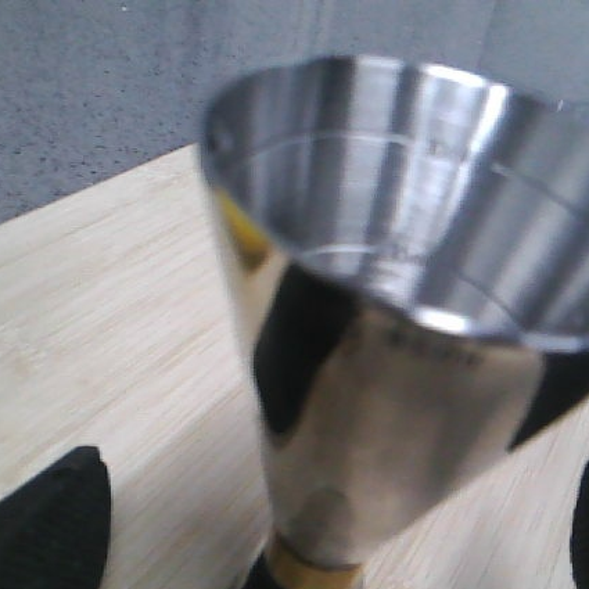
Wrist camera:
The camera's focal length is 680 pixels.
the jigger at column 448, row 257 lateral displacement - Right 0.5 in
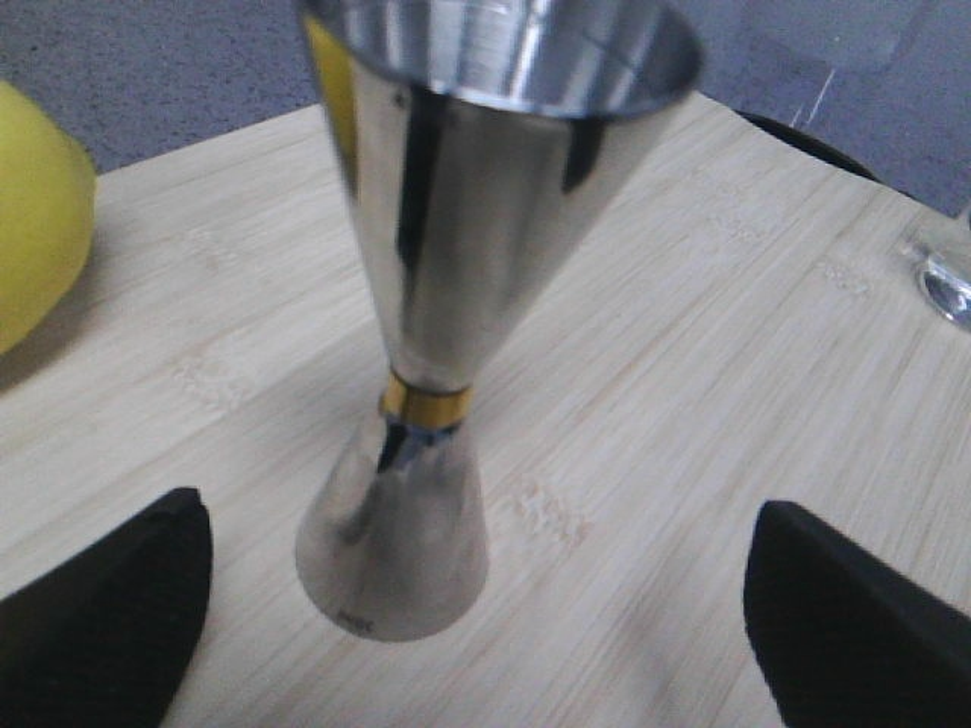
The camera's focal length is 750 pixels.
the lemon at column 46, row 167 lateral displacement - Left 3.6 in
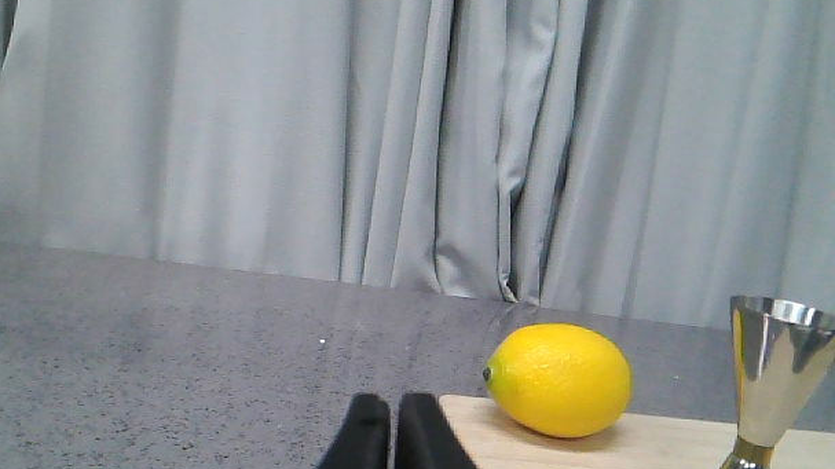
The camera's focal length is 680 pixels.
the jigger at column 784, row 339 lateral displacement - Right 6.3 in
